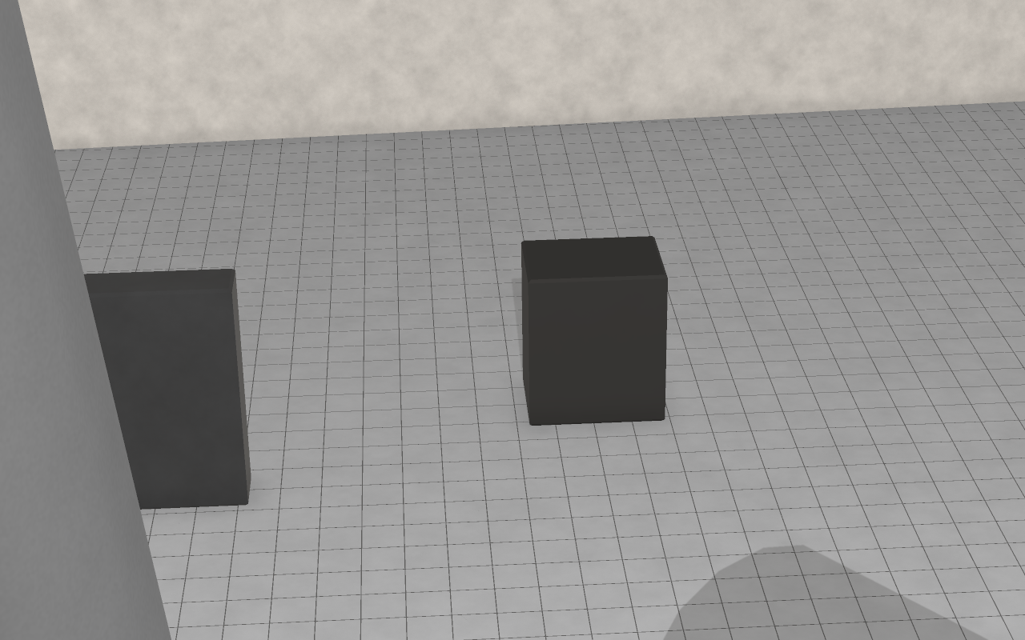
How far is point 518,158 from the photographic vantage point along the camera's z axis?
3.888m

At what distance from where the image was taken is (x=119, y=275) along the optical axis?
2618 mm

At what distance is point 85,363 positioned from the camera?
0.864 feet

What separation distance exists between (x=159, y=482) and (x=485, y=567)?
0.456 meters

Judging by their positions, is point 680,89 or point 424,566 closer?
point 424,566

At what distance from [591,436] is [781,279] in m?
0.631

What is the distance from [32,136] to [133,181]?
3.623m

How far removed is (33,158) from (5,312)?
20 mm

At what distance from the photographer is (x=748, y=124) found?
404.8 centimetres

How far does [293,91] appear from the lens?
397.2 cm

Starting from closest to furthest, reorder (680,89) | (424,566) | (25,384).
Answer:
1. (25,384)
2. (424,566)
3. (680,89)

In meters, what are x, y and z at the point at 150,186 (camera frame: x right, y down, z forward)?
(-0.667, -0.246, 3.778)

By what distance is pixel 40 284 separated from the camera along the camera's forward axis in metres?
0.248

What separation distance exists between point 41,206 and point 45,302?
0.012m

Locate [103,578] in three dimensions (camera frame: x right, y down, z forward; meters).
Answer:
(-0.053, 0.034, 0.267)

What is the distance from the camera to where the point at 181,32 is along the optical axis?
3898mm

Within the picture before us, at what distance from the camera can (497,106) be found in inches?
158.69

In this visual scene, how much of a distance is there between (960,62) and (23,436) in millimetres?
4005

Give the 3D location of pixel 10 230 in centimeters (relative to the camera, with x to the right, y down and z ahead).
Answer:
(-5.9, -1.1, 24.2)

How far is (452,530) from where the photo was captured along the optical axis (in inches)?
104.03

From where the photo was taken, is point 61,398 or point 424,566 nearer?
point 61,398

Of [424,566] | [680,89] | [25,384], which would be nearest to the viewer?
[25,384]
